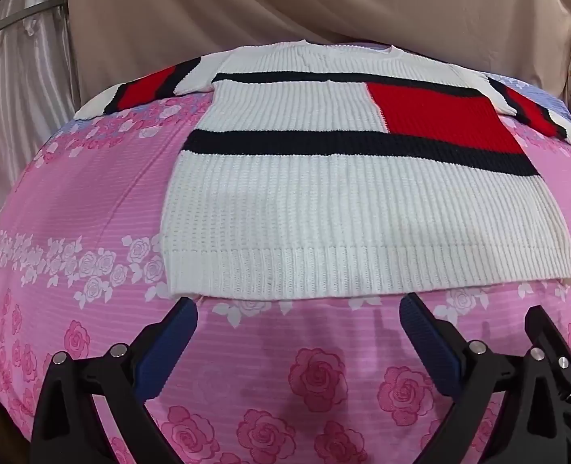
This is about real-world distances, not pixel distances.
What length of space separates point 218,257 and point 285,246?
48 mm

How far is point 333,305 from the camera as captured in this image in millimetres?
146

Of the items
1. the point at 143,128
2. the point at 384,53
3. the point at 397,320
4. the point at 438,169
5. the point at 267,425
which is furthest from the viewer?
the point at 384,53

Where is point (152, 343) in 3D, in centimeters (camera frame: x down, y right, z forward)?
(3.8, -4.6, 7.1)

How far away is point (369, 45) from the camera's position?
1.435ft

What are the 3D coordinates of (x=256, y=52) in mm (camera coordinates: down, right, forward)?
(-345, -61, 386)

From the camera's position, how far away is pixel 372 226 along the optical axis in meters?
0.171

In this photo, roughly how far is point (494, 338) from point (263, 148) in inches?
9.97

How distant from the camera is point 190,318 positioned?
101 mm

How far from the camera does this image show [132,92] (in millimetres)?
374

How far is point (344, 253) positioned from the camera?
0.535 ft

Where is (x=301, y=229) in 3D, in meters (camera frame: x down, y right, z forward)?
(-0.002, 0.011, 0.175)

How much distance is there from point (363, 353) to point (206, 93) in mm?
394

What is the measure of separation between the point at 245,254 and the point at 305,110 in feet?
0.633

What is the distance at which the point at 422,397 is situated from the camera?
0.345 feet

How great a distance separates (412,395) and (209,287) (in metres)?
0.146

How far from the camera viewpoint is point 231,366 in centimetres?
13.0

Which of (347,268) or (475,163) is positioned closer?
(347,268)

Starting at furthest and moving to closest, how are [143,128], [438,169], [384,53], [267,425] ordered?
[384,53], [143,128], [438,169], [267,425]

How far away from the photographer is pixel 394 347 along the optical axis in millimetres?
127

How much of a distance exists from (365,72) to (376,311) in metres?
0.371

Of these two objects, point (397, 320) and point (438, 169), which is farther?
point (438, 169)

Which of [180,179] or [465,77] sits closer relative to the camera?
[180,179]
